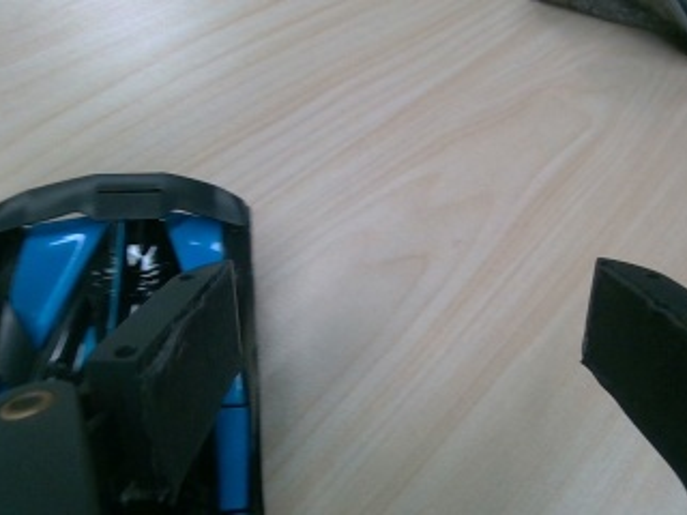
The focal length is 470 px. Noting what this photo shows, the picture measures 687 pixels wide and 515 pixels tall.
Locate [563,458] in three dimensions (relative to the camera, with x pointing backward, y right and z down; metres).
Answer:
(-0.149, 0.073, 0.066)

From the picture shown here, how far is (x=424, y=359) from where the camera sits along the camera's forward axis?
15.7 centimetres

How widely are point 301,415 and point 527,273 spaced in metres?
0.098

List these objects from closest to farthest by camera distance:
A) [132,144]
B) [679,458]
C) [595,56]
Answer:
[679,458], [132,144], [595,56]

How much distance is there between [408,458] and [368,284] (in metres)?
0.058

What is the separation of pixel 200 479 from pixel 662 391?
9.4 centimetres

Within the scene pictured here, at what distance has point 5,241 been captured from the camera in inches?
4.95

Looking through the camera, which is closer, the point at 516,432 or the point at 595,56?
the point at 516,432

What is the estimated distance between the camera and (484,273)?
0.173 meters

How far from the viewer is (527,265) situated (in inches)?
6.96

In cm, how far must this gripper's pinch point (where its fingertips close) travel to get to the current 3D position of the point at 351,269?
5.6

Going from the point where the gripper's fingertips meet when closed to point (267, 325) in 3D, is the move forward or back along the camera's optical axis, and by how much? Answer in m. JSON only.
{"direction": "forward", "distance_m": 0.042}

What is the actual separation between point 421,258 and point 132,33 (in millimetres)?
152

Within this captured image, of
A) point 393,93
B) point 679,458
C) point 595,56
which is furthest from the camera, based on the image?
point 595,56

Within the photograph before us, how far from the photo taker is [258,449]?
0.130 m

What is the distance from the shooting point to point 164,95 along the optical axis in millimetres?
187

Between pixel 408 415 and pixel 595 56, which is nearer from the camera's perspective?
pixel 408 415

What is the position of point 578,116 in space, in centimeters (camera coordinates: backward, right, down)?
(-21.2, 11.0, -6.6)

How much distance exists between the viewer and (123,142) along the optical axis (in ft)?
0.578

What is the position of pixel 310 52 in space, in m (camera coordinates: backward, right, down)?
(-0.206, -0.014, -0.091)

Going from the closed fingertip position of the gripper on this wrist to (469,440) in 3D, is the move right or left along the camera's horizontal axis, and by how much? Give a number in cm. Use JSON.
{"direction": "right", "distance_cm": 2.5}

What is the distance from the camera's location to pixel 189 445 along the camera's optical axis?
7.3 cm

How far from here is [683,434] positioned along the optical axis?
2.37 inches

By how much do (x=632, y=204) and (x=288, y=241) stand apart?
149mm

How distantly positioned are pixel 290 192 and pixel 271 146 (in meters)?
0.022

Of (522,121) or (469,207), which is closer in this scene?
(469,207)

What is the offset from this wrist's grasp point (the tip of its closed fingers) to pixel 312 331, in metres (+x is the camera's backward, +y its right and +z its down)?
(-0.043, -0.026, 0.017)
